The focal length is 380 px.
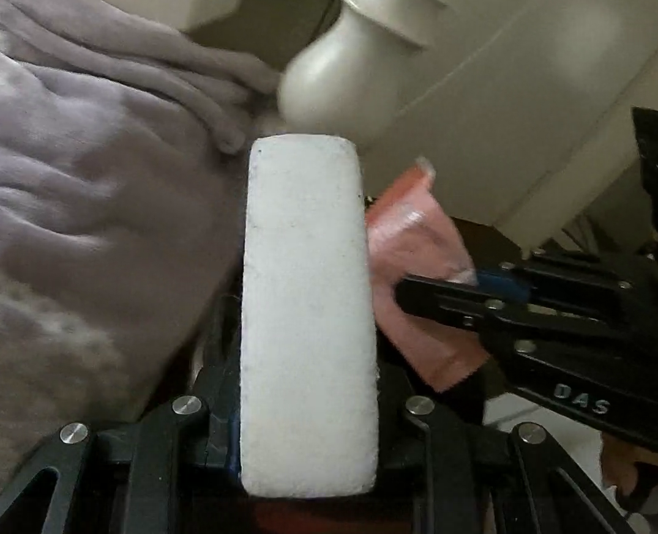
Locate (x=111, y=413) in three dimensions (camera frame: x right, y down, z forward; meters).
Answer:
(-0.123, 0.087, 0.180)

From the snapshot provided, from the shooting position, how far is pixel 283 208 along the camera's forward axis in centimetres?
8.3

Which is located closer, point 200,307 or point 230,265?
point 200,307

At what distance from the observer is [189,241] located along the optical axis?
0.767ft

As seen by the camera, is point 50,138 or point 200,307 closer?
point 50,138

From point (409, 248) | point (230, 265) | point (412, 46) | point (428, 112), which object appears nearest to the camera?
point (409, 248)

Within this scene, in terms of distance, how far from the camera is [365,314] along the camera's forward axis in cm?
7.7

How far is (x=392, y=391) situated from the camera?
91 millimetres

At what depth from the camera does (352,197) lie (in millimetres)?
85

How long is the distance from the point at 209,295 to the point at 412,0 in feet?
0.764

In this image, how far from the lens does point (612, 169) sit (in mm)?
1153

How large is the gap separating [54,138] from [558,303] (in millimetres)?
285

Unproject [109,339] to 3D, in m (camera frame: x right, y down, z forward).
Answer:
(-0.117, 0.041, 0.176)

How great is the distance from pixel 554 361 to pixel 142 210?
0.219 meters

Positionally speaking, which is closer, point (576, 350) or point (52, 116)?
point (576, 350)

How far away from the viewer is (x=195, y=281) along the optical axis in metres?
0.232

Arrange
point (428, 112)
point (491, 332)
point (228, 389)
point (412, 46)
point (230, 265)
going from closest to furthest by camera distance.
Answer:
point (228, 389)
point (491, 332)
point (412, 46)
point (230, 265)
point (428, 112)

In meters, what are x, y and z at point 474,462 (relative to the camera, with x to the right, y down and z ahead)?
(0.032, 0.042, 0.069)

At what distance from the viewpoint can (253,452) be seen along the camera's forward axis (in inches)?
2.55

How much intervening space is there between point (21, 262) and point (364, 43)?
0.793ft

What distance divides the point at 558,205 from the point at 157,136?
1525 mm

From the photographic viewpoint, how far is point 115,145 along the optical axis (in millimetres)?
185

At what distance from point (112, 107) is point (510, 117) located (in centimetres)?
103.6
